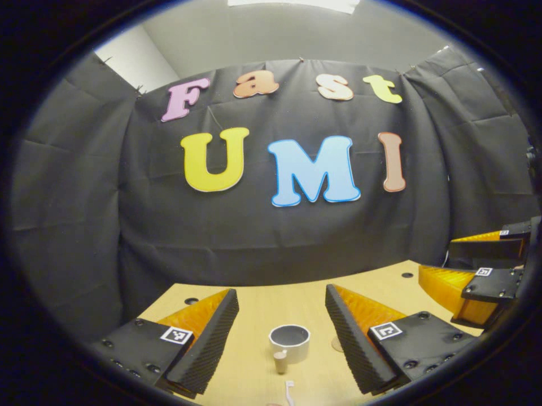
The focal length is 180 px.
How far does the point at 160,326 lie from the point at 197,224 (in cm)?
66.0

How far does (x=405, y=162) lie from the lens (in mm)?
667

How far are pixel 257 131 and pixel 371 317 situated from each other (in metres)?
0.689

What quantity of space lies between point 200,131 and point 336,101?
0.591 metres

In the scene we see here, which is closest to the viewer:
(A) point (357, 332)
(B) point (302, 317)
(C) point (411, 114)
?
(A) point (357, 332)

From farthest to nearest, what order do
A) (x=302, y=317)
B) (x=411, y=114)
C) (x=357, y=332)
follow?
1. (x=411, y=114)
2. (x=302, y=317)
3. (x=357, y=332)

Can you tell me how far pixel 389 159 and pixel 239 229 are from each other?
716 millimetres

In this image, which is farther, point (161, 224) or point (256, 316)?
point (161, 224)

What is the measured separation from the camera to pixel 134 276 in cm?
66.1

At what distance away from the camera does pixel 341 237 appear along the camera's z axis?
0.685m

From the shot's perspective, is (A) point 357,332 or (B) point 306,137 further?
(B) point 306,137

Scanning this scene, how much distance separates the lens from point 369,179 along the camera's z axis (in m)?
0.661

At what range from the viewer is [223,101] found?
61.4cm

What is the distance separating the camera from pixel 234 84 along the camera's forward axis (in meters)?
0.606

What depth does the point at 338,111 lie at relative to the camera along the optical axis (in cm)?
62.3

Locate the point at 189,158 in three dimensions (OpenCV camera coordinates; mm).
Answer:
(-319, -201, 636)

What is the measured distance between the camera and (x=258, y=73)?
607 mm

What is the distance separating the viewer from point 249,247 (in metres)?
0.684

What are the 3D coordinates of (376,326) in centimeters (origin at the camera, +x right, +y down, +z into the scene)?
(5.5, 7.3, 6.0)

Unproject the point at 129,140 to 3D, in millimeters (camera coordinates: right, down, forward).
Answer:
(-683, -346, 616)

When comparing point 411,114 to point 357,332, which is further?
point 411,114

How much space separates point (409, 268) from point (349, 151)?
663 millimetres

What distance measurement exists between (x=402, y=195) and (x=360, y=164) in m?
0.281
